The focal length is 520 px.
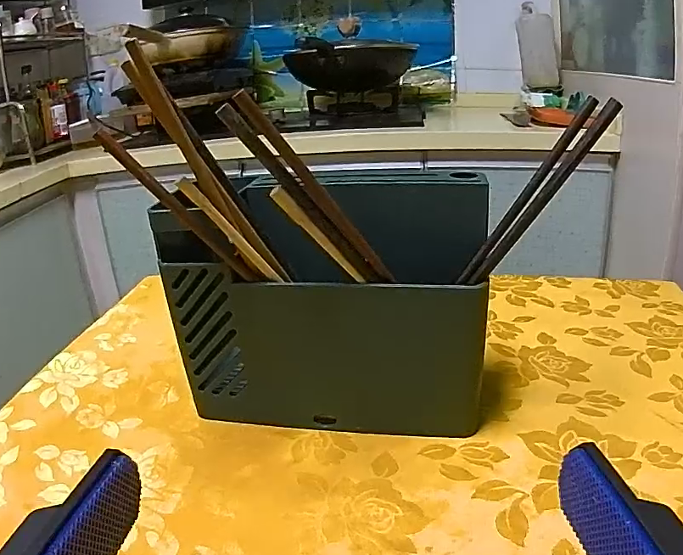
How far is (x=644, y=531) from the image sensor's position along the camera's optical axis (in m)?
0.066

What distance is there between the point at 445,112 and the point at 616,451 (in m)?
1.111

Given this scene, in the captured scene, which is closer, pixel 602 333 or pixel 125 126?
pixel 602 333

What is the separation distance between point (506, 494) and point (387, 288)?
145mm

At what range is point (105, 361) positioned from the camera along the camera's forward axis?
0.463 m

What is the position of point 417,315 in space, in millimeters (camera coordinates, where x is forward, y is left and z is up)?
(304, -45, -22)

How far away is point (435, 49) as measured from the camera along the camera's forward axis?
1.395 m

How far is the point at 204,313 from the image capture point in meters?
0.335

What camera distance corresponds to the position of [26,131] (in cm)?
116.0

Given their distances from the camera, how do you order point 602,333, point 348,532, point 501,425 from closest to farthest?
point 348,532
point 501,425
point 602,333

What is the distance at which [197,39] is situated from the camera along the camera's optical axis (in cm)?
113.4

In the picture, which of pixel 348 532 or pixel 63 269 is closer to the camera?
pixel 348 532

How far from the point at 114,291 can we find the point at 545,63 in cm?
126.5

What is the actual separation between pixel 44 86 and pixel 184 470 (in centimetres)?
143.0

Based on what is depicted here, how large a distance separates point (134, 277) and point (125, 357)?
77.0 cm

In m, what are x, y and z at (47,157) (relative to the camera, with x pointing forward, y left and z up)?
(1.245, 0.804, 0.339)

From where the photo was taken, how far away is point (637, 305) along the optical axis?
19.23 inches

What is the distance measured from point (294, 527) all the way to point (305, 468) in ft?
0.163

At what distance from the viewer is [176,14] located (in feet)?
4.720

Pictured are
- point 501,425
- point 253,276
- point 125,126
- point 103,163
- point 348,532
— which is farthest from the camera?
point 125,126

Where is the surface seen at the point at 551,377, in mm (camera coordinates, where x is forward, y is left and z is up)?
(389, -168, -78)

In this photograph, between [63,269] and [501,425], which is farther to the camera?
[63,269]

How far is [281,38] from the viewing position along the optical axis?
1441mm
